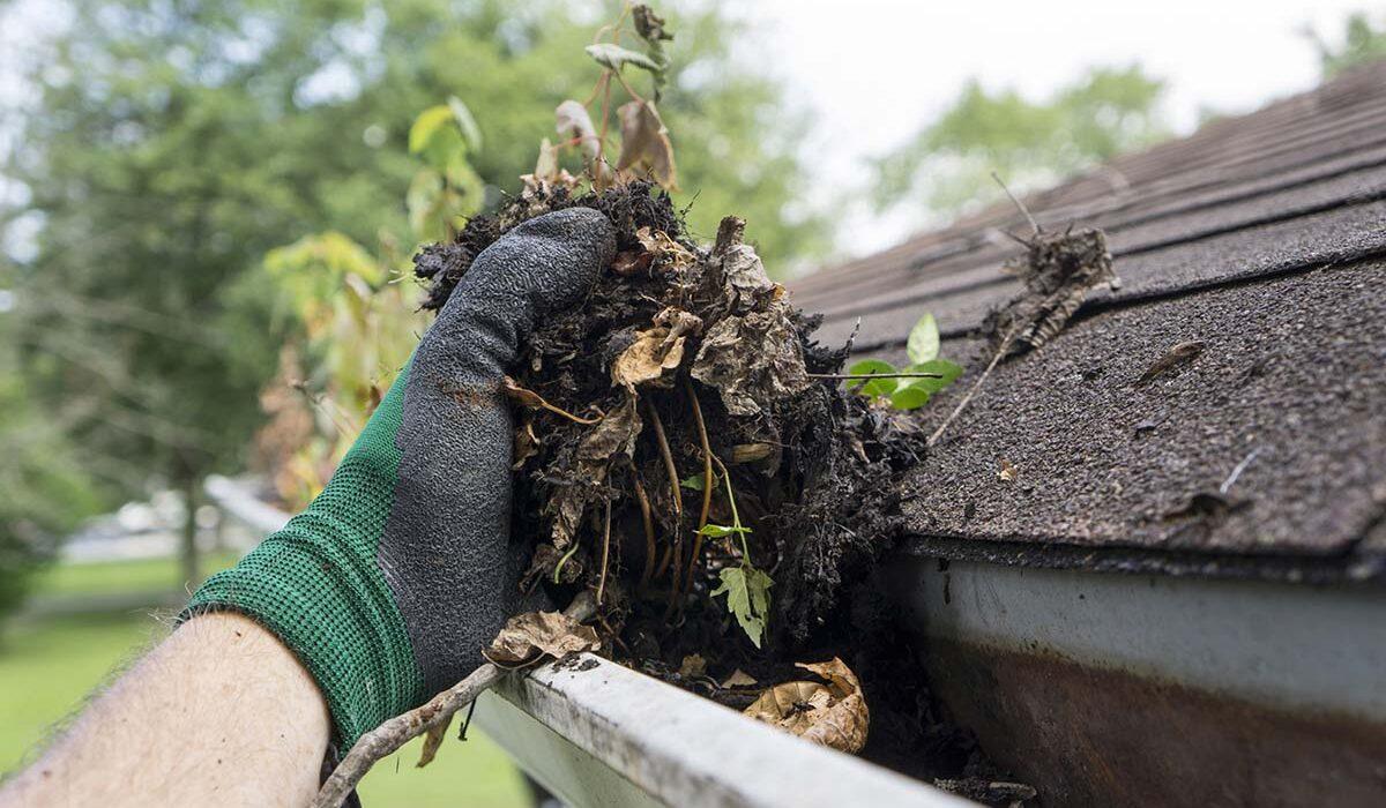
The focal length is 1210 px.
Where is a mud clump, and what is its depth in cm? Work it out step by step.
Position in the image: (709, 470)
Opposite edges: (527, 187), (926, 778)
Size in the image = √((926 − 527)² + (778 − 187)²) = 713 px
True size ≈ 24.2 cm
Depth = focal length × true size ÷ size in the image = 1210 × 24.2 ÷ 713 = 41.1 cm
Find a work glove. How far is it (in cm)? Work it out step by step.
Position in the image: (420, 499)
Opposite edges: (337, 740), (569, 208)
Size in the image = √((569 − 337)² + (740 − 208)²) = 580 px
True size ≈ 19.3 cm
Depth = focal length × true size ÷ size in the image = 1210 × 19.3 ÷ 580 = 40.3 cm
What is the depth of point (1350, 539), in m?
0.263
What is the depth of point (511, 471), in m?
0.415
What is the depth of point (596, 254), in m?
0.425
